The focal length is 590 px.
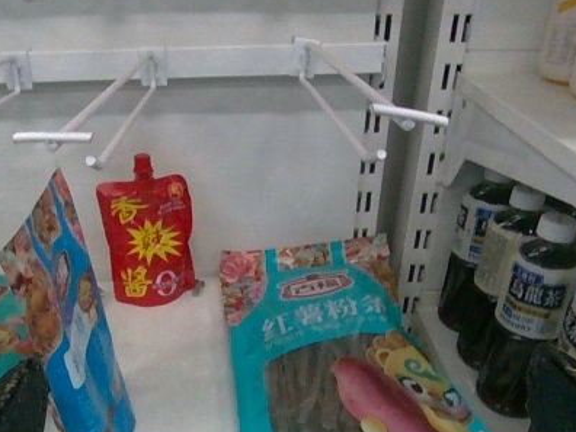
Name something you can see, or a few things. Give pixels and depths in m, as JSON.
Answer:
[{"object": "teal snack bag", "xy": [362, 397], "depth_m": 0.470}, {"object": "red spouted pouch", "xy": [147, 229], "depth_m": 0.624}, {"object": "blue pouch", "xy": [76, 325], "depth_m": 0.409}]

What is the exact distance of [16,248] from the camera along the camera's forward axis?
0.327m

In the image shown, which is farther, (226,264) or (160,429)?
(226,264)

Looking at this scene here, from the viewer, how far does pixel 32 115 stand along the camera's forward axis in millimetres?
600

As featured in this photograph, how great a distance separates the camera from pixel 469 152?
61.5cm

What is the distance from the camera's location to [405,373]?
0.512 m

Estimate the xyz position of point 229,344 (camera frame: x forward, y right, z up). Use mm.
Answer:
(600, -62, -134)

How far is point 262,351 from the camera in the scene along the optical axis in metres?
0.558

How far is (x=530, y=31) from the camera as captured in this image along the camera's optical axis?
2.074ft

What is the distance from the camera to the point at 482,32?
630 millimetres

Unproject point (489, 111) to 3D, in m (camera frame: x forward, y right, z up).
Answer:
(0.563, 0.183, 0.095)

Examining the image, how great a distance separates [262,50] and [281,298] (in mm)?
254

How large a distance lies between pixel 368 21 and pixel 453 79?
0.113 m

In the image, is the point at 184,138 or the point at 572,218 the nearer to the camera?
the point at 572,218

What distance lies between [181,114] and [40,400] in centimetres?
55.4

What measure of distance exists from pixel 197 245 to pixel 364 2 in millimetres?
320

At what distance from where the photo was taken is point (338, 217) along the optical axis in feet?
2.336

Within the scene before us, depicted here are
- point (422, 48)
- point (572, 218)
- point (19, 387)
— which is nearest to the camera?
point (19, 387)
